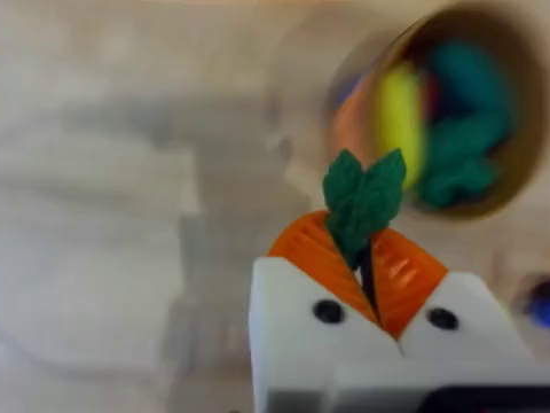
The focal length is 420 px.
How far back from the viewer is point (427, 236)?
1.329 ft

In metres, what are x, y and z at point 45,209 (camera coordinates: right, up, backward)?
(-0.178, -0.002, -0.310)

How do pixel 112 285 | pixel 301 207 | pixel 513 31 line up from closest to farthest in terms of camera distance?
1. pixel 513 31
2. pixel 112 285
3. pixel 301 207

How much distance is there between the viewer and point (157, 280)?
33.8 cm

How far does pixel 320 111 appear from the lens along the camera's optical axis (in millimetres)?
363

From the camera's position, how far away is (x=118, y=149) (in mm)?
321

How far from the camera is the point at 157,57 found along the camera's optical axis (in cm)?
32.1

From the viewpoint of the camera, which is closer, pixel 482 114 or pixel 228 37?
pixel 482 114

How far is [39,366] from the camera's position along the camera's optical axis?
1.036 feet

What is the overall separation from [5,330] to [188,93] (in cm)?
23.6

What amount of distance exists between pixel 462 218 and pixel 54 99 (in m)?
0.31

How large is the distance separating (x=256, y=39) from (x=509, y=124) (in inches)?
7.93

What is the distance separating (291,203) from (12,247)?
227 mm

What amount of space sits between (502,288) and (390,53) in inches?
11.13

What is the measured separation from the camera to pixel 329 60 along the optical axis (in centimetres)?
36.0

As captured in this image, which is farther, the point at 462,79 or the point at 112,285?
the point at 112,285

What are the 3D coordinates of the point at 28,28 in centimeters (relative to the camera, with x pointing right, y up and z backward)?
(-18.1, 13.1, -29.3)

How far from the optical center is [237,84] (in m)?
0.34

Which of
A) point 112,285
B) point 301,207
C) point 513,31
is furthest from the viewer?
point 301,207

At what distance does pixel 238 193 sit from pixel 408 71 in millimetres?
156

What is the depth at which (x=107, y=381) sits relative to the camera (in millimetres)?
331

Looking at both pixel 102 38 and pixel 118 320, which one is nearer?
pixel 102 38

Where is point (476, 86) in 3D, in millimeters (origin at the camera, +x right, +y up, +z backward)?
(140, 84, -307)
